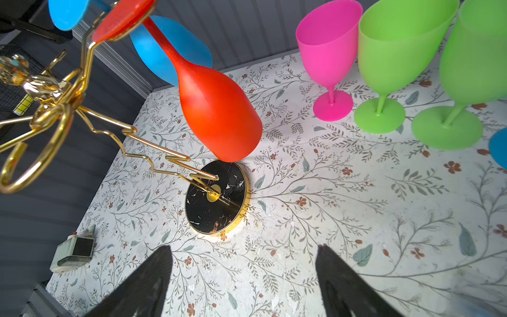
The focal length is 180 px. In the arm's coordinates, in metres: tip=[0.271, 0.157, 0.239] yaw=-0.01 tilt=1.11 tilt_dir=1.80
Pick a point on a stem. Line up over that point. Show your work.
Stem: at (447, 122)
Where the gripper would land: (306, 270)
Offset right in the image ≈ 0.238 m
Offset up in the image ≈ 0.168 m
Image right, in the arm's axes = (cos(yaw), sin(yaw)) = (cos(-0.01), sin(-0.01)) = (1.000, -0.010)
Image up, in the arm's axes = (-sin(yaw), cos(yaw)) = (0.010, 1.000)
Move = offset right × image right + offset up × image up = 0.238 × (1.000, -0.010) + 0.168 × (0.010, 1.000) = (0.240, 0.166) m
New position = tip + move = (0.271, 0.157) + (0.240, 0.166) = (0.511, 0.323) m
Length of the move = √(0.240² + 0.166²) = 0.292 m
Lined up before moving (within 0.02 m)? 0.292 ≥ 0.02, so no
